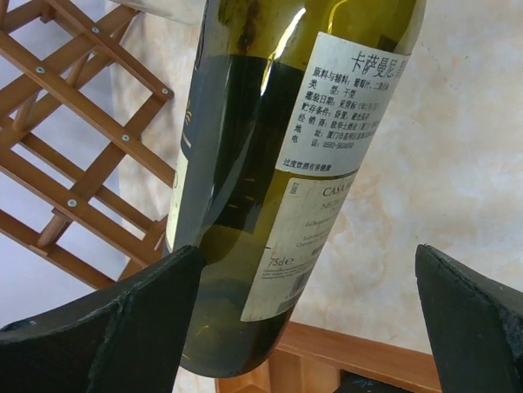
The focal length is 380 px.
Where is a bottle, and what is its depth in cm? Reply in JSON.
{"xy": [301, 60], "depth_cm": 11.1}
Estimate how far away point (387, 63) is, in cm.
11.9
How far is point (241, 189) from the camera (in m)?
0.133
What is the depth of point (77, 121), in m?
0.603
